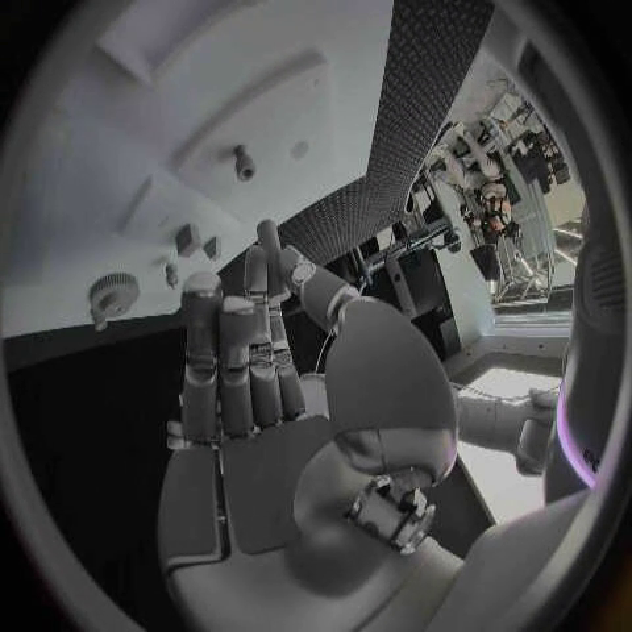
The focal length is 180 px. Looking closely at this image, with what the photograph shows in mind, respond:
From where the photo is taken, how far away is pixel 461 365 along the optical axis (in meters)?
2.51

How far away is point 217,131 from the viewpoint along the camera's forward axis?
0.08 metres

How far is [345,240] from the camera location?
0.47m

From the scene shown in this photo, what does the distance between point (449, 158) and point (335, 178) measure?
2441 mm

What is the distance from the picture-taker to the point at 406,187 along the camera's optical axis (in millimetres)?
302

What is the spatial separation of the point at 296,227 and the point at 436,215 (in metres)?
1.27

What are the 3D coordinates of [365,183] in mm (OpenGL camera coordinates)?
(85, 165, -241)

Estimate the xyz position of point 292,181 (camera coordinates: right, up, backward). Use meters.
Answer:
(-0.018, 0.112, -0.165)

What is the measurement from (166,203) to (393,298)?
1.15m

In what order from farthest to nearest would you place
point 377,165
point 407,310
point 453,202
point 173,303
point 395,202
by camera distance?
point 453,202 → point 407,310 → point 395,202 → point 173,303 → point 377,165

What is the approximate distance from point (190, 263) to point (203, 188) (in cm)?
10.9

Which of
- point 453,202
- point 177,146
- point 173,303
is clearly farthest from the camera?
point 453,202

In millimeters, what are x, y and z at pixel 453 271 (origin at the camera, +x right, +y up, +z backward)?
(2537, 619, -2526)

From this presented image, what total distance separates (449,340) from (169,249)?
4.04 m

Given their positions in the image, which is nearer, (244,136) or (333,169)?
(244,136)

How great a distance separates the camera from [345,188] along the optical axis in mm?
237

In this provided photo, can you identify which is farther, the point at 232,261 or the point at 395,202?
the point at 395,202

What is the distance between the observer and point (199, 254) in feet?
0.62

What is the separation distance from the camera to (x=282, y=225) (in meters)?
0.25

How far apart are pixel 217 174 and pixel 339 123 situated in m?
0.11

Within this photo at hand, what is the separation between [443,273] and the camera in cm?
273.8

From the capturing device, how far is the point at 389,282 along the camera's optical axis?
106.7 centimetres

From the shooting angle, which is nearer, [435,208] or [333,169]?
[333,169]
